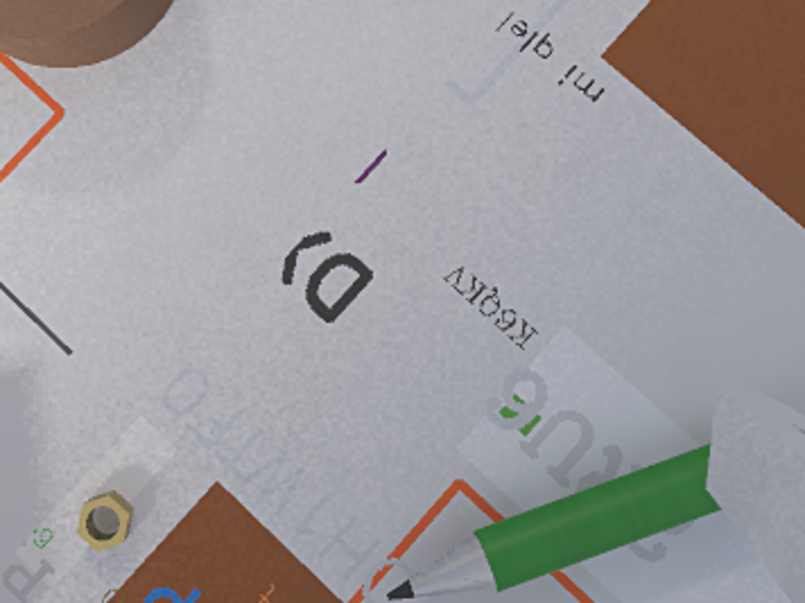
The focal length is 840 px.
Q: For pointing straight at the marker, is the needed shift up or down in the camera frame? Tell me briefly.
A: Down, toward the marker.
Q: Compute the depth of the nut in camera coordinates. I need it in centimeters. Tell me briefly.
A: Approximately 17.0cm.
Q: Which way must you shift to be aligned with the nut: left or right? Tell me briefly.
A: Left, I think.
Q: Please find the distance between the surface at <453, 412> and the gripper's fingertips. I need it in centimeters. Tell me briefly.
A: About 7.7cm.
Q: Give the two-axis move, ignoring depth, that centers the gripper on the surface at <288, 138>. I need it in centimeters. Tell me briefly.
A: Needs 0.2cm to the left and 2.4cm up to point at the surface at <288, 138>.
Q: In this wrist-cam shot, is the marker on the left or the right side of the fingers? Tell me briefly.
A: right
